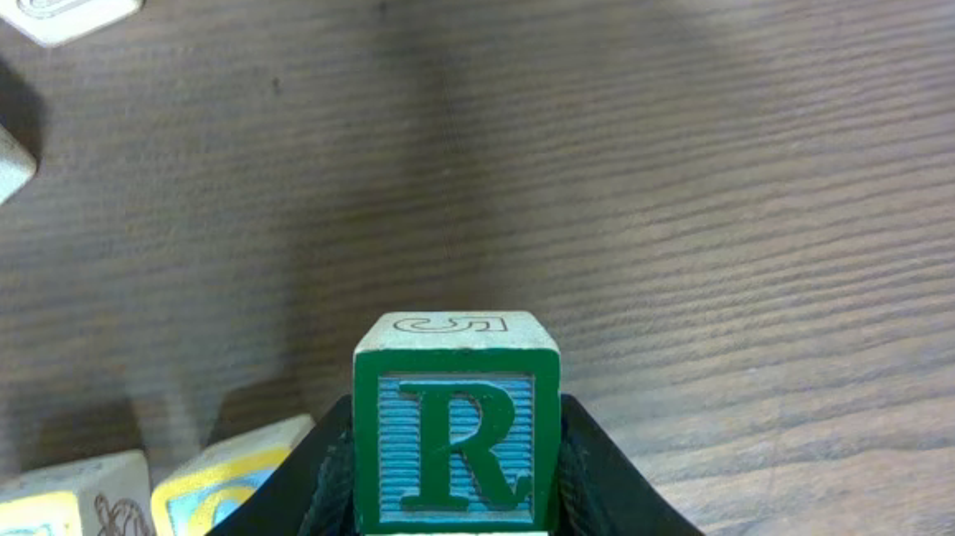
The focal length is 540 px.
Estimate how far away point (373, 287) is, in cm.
14.5
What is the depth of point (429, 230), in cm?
14.8
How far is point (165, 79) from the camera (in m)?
0.147
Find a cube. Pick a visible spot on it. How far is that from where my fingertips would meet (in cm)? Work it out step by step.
Where the fingertips would meet: at (440, 429), depth ≈ 9.5 cm
Cube: at (454, 368), depth ≈ 7.8 cm
Ahead = object depth − fingertip depth = 7.8 − 9.5 = -1.7 cm
Right of the fingertips ≈ 0.2 cm
Down from the fingertips ≈ -1.5 cm
Straight-line distance = √(ahead² + right² + down²) = √((-1.7)² + 0.2² + (-1.5)²) = 2.3 cm
